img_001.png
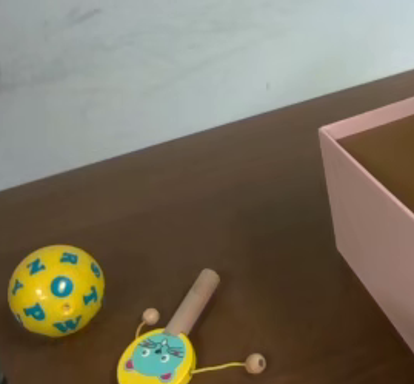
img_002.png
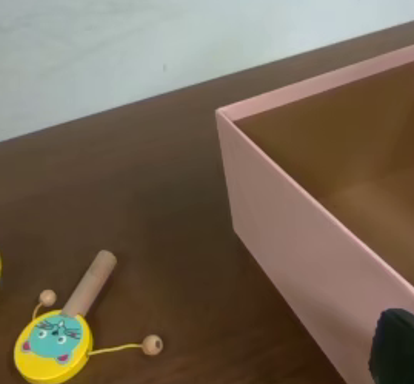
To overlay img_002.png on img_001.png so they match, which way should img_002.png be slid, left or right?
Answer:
right
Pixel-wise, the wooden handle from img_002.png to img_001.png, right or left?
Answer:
right
